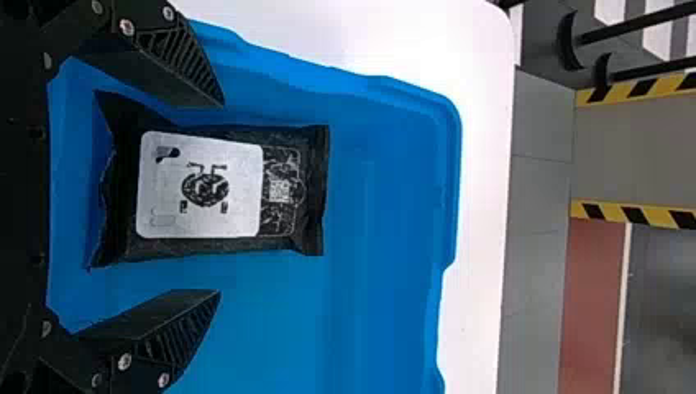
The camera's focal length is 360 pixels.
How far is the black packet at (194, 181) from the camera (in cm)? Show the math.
Real size ≈ 12.7 cm
Edge pixels: (103, 179), (326, 186)
Apparent size = √((326 - 103)² + (186 - 179)²) = 223 px
Depth = focal length · real size / apparent size = 360 · 12.7 / 223 = 20.5 cm
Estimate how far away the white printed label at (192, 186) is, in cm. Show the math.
Real size ≈ 6.5 cm
Edge pixels: (138, 183), (261, 192)
Apparent size = √((261 - 138)² + (192 - 183)²) = 123 px
Depth = focal length · real size / apparent size = 360 · 6.5 / 123 = 19.0 cm
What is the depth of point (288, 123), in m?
0.248
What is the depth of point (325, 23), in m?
0.282
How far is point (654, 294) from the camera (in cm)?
295.8
